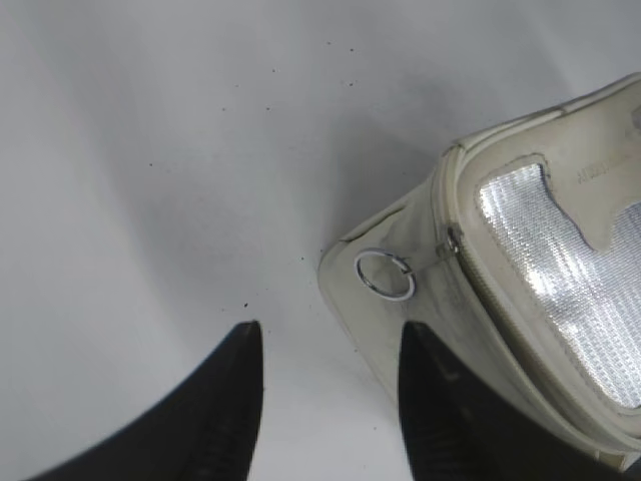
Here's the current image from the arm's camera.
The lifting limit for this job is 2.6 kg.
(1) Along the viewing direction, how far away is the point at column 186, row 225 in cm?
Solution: Estimated at 29.4 cm.
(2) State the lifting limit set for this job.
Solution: 2.6 kg
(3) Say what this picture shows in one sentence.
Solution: A beige fabric bag with mesh panels and a ring-shaped pull rests on a pale surface, with two dark gripper fingers in front of it.
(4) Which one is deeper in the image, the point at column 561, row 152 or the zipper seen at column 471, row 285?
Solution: The more distant is the point at column 561, row 152.
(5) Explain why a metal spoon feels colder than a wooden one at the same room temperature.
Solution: Metal conducts heat away from your hand faster than wood does.
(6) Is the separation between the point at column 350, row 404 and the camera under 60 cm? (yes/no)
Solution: Yes.
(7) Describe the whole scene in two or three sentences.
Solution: A beige bag with whitish mesh panels lies at the right side of a plain, light grey surface marked with a few small dark specks. A ring-shaped pull hangs at the bag's near side. Two black gripper fingers reach in from the bottom of the view.
